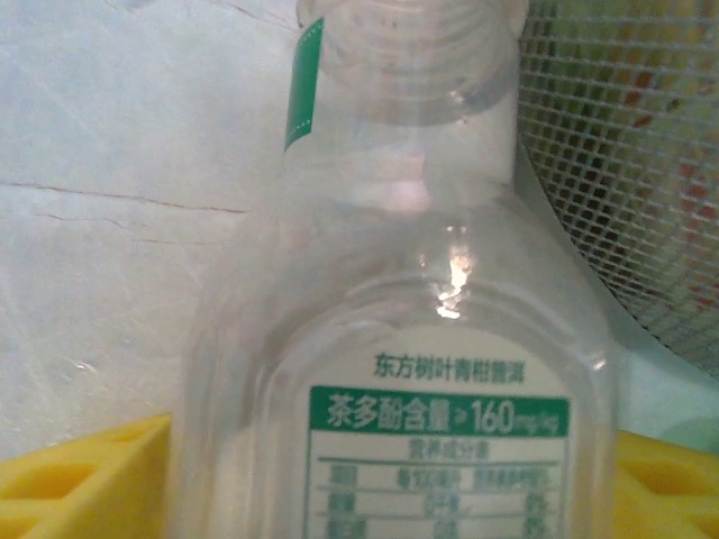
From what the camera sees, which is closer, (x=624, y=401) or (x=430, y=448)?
(x=430, y=448)

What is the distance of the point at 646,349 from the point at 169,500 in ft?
0.406

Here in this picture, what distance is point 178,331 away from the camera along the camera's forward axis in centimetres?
9.5

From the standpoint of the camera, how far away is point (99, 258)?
0.302 feet

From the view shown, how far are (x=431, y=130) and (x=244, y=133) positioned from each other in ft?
0.139

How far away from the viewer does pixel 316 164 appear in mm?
94

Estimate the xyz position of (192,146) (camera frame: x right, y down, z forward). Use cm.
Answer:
(-3.6, -2.8, 9.7)

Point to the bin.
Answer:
(629, 168)

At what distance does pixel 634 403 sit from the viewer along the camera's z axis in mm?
120

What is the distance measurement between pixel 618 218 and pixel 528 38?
0.042 meters

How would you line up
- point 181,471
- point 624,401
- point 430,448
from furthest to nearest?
point 624,401 → point 181,471 → point 430,448

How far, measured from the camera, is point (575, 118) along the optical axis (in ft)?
0.283

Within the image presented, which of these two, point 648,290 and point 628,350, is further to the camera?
point 628,350

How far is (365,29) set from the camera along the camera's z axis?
9.2 cm

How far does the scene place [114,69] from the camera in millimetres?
95

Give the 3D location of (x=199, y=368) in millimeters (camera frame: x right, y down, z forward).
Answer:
(-32, 20, 91)

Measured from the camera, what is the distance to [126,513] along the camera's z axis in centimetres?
6.4

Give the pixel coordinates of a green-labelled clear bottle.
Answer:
(393, 281)
